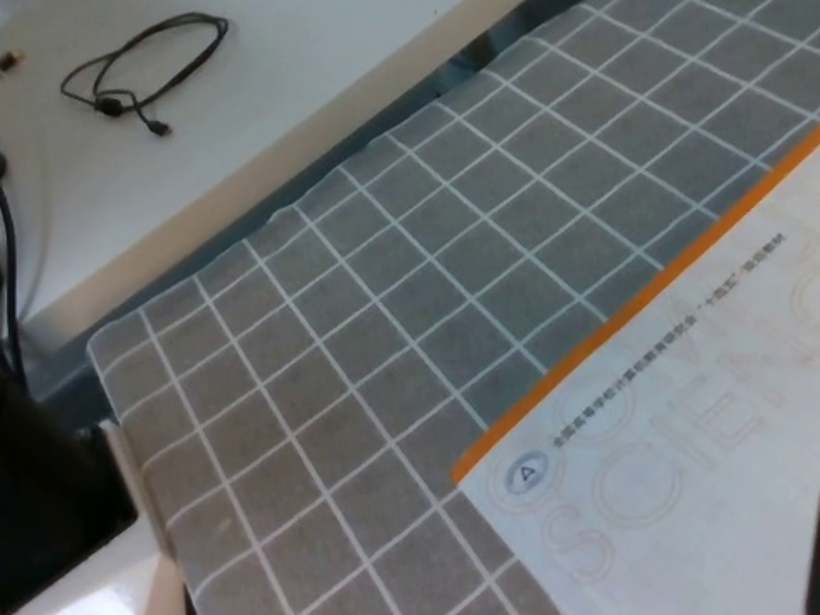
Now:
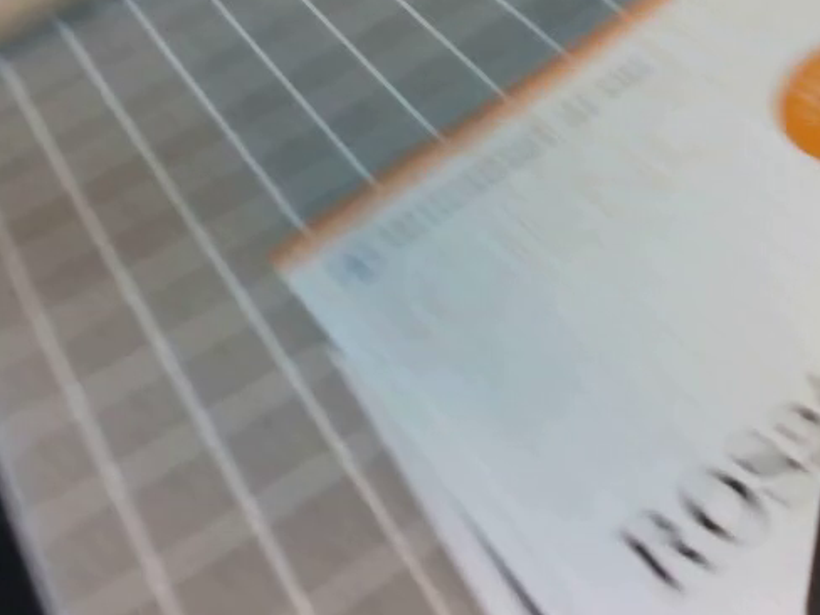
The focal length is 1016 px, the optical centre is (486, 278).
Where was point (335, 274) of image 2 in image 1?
[500, 476]
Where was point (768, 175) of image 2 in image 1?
out of view
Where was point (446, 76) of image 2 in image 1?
[594, 246]
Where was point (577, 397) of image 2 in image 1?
[751, 590]
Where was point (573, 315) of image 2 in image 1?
[737, 501]
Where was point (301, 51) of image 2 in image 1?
[457, 239]
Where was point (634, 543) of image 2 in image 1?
out of view
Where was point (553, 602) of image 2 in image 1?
out of view
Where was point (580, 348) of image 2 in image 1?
[748, 537]
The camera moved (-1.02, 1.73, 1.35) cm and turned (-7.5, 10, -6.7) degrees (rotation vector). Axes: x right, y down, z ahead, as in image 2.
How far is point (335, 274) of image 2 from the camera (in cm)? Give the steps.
In image 1: (500, 476)
Lens distortion: small
With the camera's turn undone = (500, 476) rotated by (7.5, -10, 6.7) degrees = (307, 332)
Parallax in y = 332 − 274 = 58 px
Pixels from centre = 332 − 278 = 54 px
Depth = (focal length × move down − pixels from centre × move ahead) ÷ parallax = (1016 × 1.73 − 54 × 1.35) ÷ 58 = (1757.68 − 72.9) ÷ 58 = 1684.78 ÷ 58 = 29.0 cm
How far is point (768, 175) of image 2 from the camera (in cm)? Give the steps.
In image 1: out of view, so can't triangulate
Estimated depth ≈ 27.9 cm
